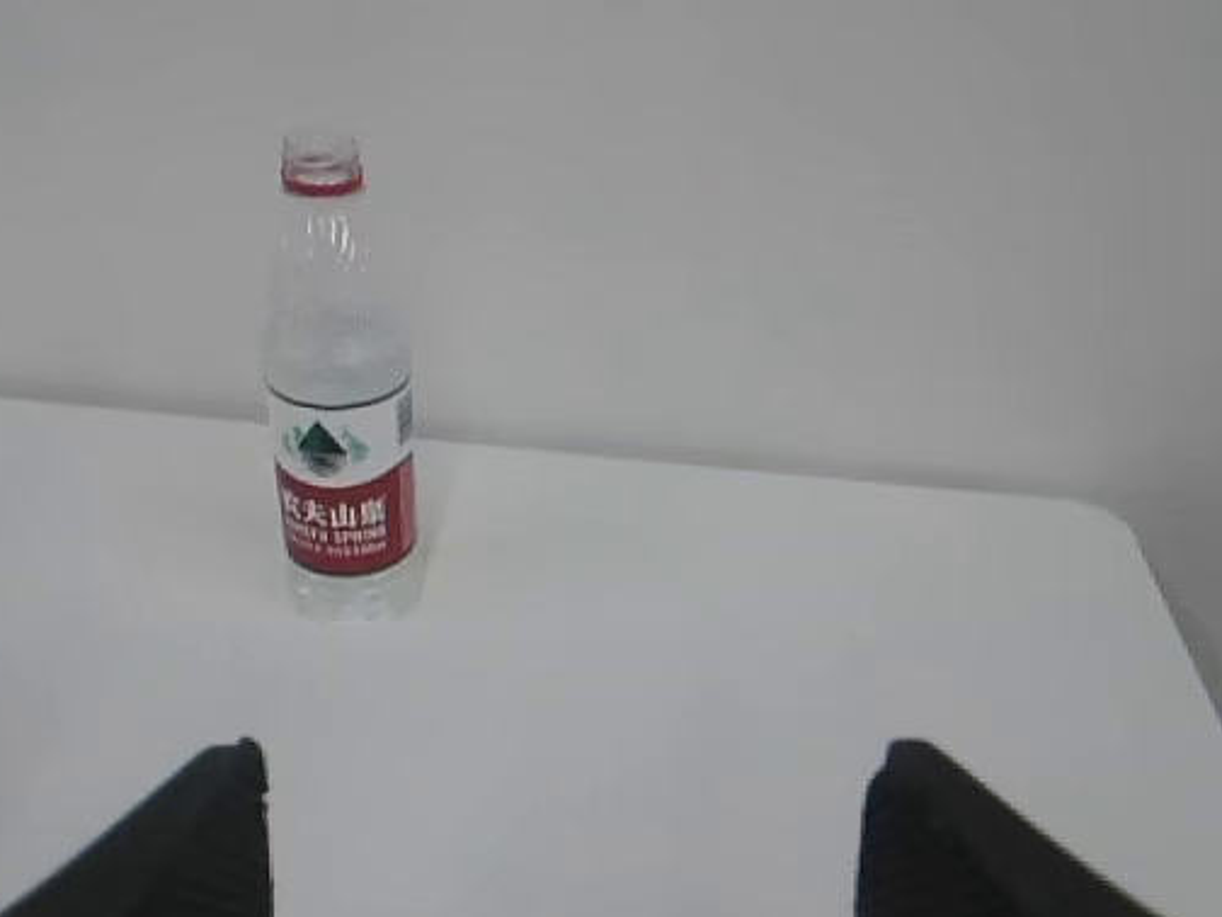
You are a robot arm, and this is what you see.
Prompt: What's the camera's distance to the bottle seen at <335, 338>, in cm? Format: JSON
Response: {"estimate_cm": 49.1}

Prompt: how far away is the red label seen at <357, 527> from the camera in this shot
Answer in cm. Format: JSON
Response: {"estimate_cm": 53.3}

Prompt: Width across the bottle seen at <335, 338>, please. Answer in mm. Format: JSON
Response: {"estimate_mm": 60}

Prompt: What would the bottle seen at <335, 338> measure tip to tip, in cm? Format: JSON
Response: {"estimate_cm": 21.7}

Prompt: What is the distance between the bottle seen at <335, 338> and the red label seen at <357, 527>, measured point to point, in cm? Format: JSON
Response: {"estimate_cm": 8.8}

